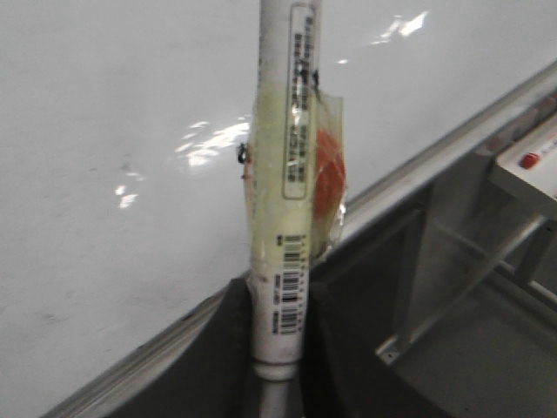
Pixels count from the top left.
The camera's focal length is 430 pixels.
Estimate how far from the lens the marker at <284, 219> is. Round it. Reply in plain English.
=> Looks like 9 cm.
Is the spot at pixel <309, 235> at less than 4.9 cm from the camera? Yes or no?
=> no
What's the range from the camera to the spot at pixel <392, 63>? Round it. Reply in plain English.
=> About 25 cm.
